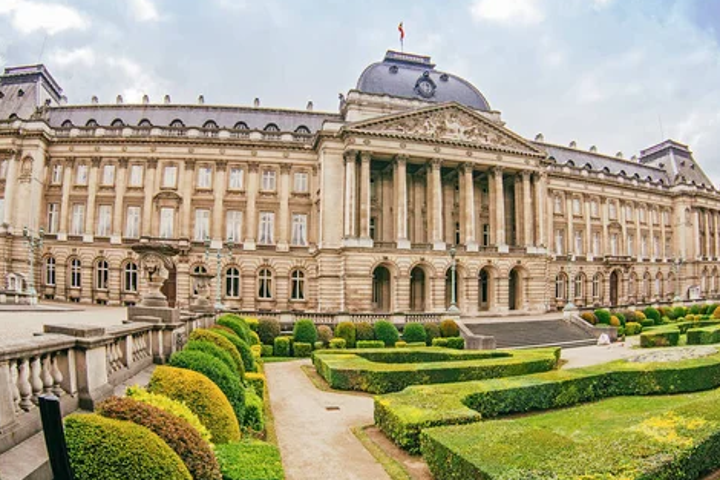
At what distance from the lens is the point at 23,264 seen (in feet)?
142

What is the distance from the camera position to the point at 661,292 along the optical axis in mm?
64572

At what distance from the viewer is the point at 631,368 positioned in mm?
17462

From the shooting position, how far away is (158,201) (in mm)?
44985

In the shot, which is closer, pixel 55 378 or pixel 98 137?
pixel 55 378

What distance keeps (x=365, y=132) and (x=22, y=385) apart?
1481 inches

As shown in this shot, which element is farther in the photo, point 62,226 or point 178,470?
point 62,226

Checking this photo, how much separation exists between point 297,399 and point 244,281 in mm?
28297

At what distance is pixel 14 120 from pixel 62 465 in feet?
166

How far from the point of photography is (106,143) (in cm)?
4521

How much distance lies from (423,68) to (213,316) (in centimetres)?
3476

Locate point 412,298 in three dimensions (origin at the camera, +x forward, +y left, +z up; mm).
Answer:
(45987, -4532, -4940)

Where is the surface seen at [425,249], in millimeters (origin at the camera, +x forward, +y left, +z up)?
(42970, -5229, -707)

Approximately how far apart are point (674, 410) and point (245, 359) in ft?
37.3

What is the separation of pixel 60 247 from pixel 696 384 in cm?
4494

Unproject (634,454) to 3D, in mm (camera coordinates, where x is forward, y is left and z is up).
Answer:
(8898, -4536, -3529)

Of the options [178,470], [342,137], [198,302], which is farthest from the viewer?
[342,137]

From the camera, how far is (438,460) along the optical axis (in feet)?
32.4

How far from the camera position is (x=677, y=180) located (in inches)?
2629

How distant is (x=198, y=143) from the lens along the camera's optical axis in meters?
45.0

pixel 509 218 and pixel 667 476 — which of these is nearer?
pixel 667 476

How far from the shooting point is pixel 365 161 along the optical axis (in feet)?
139

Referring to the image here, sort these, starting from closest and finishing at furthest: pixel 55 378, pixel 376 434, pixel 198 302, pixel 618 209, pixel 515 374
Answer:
pixel 55 378, pixel 376 434, pixel 515 374, pixel 198 302, pixel 618 209
